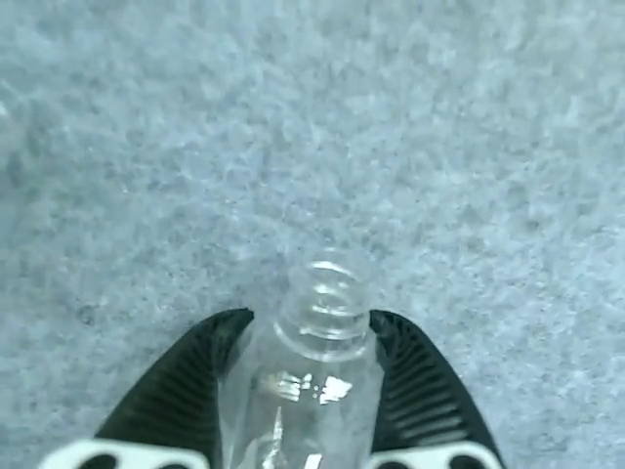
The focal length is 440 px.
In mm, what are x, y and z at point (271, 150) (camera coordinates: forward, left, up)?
(111, 13, 21)

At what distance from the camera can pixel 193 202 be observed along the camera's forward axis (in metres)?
0.11

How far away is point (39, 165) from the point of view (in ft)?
0.36

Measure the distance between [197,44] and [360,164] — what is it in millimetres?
48

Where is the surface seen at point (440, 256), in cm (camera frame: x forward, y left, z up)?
(12.2, -3.3, -0.6)

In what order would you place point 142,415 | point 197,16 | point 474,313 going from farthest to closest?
point 474,313, point 197,16, point 142,415

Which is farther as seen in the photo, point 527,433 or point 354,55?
point 527,433

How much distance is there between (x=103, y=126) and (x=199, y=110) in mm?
24

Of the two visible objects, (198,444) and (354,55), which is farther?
(354,55)

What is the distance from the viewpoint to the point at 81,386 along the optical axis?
0.13m

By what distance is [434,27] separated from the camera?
0.340ft

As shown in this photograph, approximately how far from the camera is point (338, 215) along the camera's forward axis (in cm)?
11.7

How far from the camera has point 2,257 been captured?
118 millimetres

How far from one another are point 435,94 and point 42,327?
124 millimetres

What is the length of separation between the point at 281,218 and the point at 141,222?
0.120 ft

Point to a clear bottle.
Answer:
[328,292]

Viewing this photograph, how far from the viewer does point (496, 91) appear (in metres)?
0.11

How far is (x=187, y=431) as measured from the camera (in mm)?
82
